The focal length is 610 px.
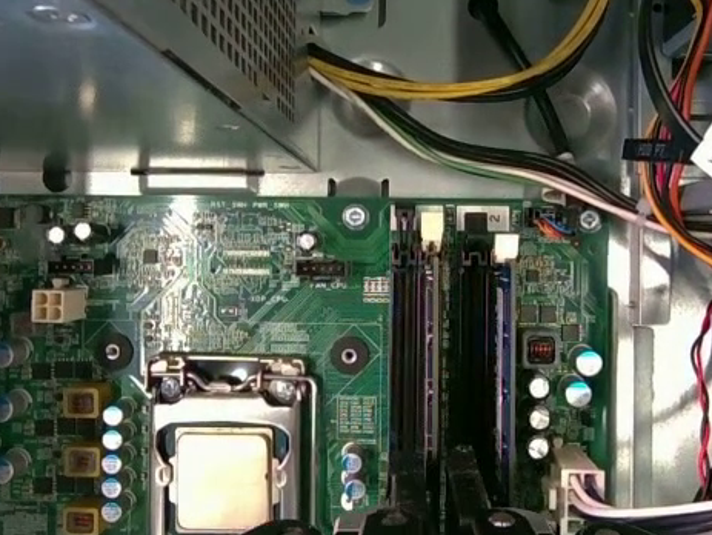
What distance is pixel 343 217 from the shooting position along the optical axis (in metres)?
0.191

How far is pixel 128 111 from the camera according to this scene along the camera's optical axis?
113mm

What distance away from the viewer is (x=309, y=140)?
18.2cm

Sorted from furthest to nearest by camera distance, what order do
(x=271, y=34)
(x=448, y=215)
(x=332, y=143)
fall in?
(x=332, y=143)
(x=448, y=215)
(x=271, y=34)

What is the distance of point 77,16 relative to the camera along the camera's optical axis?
0.211 feet

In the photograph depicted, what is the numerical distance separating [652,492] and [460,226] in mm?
110

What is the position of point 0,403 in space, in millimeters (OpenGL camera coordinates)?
(-110, -42, -198)

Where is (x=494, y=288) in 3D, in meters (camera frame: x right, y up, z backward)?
(0.039, -0.006, -0.168)

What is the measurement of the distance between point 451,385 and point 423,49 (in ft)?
0.353

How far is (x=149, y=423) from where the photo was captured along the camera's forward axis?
19.4cm

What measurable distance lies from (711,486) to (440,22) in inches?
6.05

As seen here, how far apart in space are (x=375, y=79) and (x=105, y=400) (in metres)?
0.128

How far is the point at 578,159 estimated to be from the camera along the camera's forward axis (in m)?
0.191

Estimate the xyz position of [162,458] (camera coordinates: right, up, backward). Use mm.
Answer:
(-59, -58, -193)

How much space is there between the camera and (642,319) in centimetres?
19.1

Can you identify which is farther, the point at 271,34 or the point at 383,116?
the point at 383,116

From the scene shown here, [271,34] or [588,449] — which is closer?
[271,34]

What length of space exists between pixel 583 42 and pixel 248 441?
0.149m

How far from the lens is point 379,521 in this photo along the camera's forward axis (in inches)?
4.61

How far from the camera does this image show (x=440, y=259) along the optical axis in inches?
6.77

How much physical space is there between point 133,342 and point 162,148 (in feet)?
0.227

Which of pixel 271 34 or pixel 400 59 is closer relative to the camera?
pixel 271 34

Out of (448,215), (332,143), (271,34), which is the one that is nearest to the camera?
(271,34)
